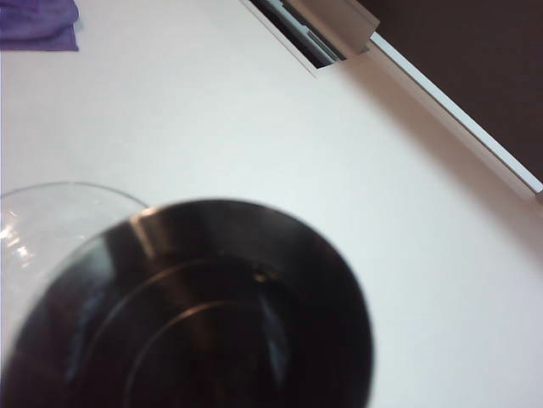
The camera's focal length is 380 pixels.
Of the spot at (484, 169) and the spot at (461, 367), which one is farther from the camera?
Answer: The spot at (484, 169)
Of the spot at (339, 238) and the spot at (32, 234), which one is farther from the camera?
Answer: The spot at (339, 238)
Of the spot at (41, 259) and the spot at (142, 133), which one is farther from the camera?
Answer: The spot at (142, 133)
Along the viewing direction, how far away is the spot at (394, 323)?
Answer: About 0.348 m
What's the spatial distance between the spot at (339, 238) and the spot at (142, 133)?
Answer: About 0.221 m
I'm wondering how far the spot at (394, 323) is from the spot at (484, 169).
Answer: About 0.280 m
